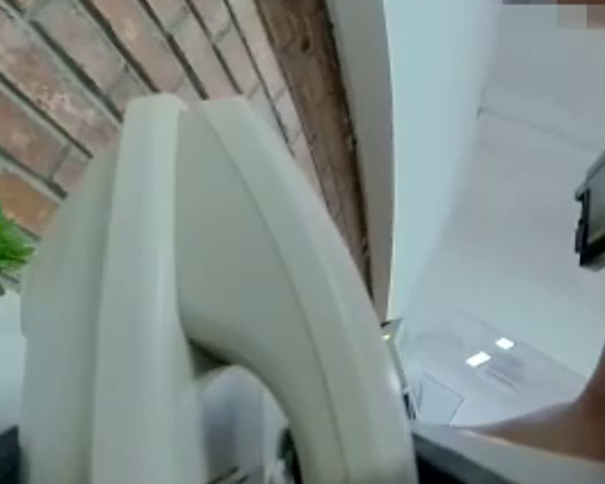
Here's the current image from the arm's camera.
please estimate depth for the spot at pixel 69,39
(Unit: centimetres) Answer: 26.2 centimetres.
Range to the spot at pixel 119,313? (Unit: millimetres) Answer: 72 millimetres.
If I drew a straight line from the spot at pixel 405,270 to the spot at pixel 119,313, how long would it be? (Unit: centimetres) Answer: 197.9 centimetres.
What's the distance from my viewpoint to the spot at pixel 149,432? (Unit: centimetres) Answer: 6.5 centimetres.
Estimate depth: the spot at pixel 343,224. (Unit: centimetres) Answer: 115.5 centimetres.
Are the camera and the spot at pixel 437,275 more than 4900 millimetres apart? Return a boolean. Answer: False
